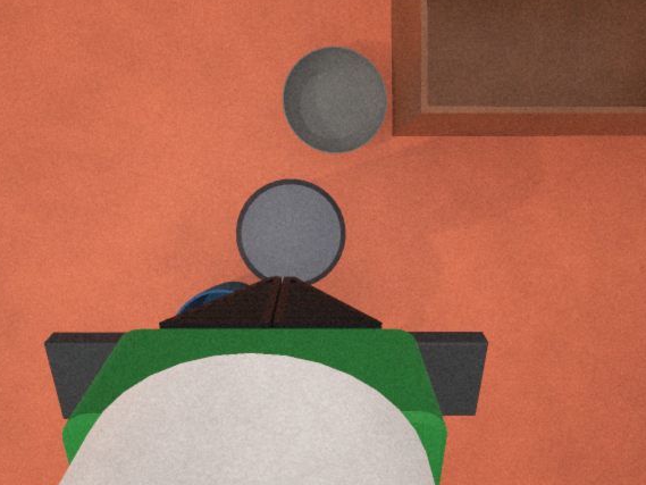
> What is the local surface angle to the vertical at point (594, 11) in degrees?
90
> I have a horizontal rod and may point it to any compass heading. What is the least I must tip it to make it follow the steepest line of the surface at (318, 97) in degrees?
0
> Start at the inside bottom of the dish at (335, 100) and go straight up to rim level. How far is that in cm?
1.7
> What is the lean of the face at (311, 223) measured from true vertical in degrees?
90
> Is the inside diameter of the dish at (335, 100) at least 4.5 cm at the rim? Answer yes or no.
Yes
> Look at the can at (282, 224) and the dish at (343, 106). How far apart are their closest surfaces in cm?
3.6
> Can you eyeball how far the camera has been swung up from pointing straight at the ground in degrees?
5
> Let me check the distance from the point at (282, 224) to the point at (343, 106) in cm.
15.9
